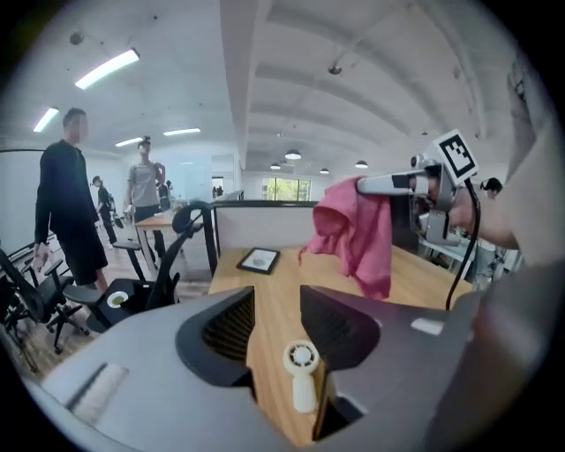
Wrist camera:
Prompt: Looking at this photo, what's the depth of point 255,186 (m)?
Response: 6.69

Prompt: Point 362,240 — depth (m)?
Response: 0.18

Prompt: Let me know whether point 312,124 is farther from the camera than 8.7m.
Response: no

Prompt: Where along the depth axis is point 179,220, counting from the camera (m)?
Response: 0.49

